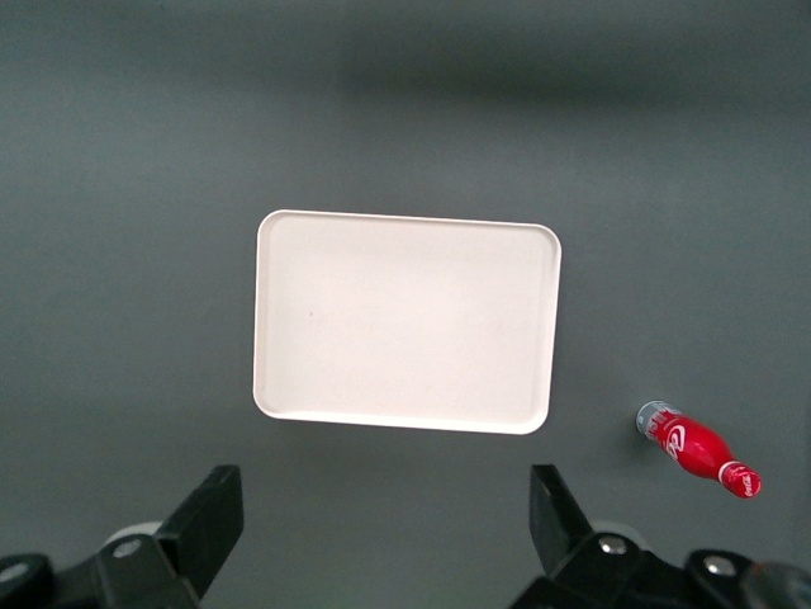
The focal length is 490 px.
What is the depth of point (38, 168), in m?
0.609
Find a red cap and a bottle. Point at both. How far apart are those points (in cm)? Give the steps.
Red cap: pixel (741, 481), depth: about 43.3 cm
Bottle: pixel (691, 443), depth: about 50.0 cm
Offset in the image plane: about 1.7 cm
Depth offset = 50.0 - 43.3 = 6.7 cm
Total distance = sqrt(offset in the image plane^2 + depth offset^2) = sqrt(1.7^2 + 6.7^2) = 6.9 cm
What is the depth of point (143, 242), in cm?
61.4
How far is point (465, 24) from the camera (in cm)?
58.9
